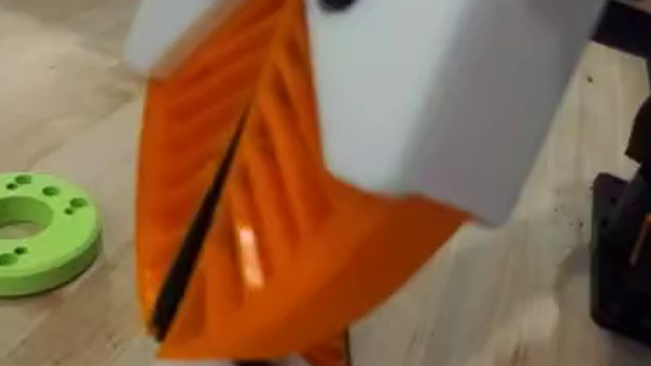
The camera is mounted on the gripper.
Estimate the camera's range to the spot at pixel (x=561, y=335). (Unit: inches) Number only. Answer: 16
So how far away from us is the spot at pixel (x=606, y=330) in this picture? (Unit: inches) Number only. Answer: 16
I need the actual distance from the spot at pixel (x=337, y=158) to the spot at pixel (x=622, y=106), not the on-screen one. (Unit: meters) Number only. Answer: 0.72
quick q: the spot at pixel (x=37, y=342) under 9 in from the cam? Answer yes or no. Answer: no
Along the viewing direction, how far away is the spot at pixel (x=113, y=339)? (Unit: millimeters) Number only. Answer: 330
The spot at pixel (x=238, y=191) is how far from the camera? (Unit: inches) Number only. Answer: 5
